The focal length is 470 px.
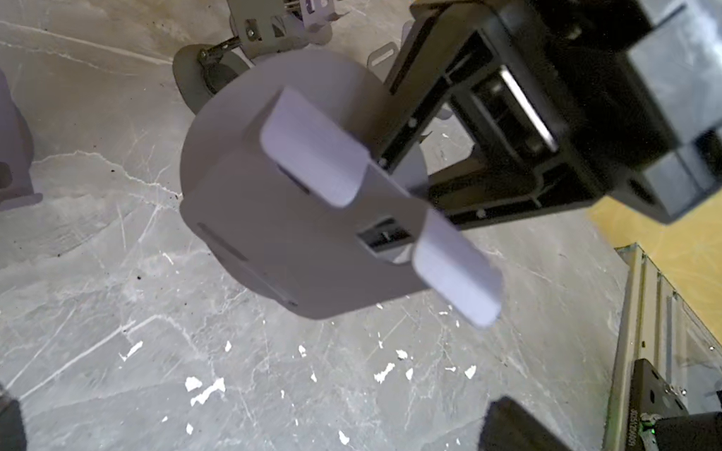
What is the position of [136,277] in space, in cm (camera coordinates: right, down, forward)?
(-13.1, 2.9, 26.1)

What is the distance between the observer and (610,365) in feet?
1.949

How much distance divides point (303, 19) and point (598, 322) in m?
0.455

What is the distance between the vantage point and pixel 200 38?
37.3cm

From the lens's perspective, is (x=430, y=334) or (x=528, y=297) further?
(x=528, y=297)

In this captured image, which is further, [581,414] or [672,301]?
[672,301]

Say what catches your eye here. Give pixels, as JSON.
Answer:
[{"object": "phone stand", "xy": [267, 199]}]

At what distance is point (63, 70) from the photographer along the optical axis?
273 mm

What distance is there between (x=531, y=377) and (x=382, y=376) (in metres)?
0.179

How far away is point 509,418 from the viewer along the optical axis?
9.8cm

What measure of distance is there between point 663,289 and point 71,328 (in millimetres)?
772

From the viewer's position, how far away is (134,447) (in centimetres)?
23.0

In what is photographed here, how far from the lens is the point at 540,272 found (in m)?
0.586

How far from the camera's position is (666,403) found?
0.609 metres

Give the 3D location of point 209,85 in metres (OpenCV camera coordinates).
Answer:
(-0.121, -0.106, 0.356)

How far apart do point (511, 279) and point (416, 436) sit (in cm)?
22.2

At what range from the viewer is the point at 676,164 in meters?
0.128

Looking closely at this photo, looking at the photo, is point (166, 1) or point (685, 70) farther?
point (166, 1)
